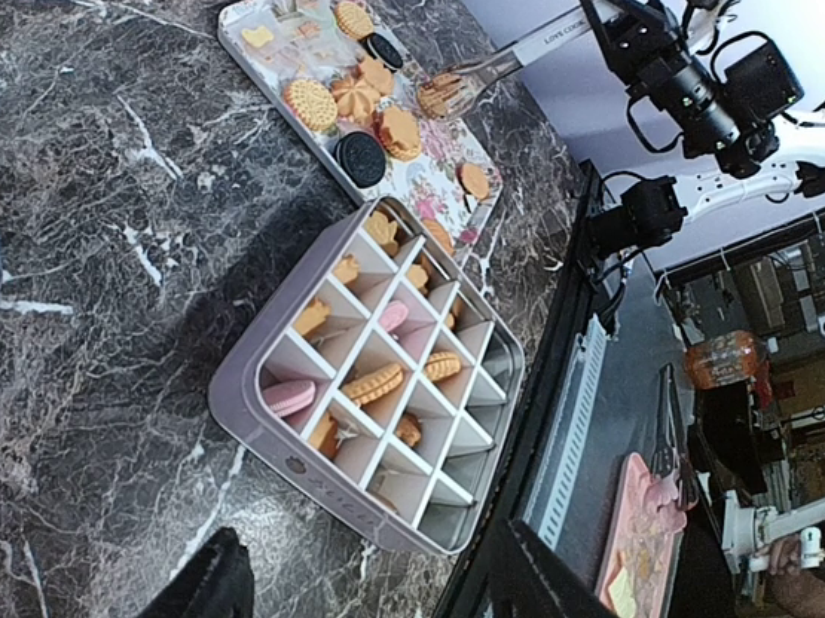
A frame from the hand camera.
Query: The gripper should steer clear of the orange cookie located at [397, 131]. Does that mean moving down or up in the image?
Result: Down
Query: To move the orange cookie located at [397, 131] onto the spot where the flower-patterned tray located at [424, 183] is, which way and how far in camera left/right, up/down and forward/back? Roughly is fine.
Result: Right: 0.03 meters / down: 0.04 meters / forward: 0.04 meters
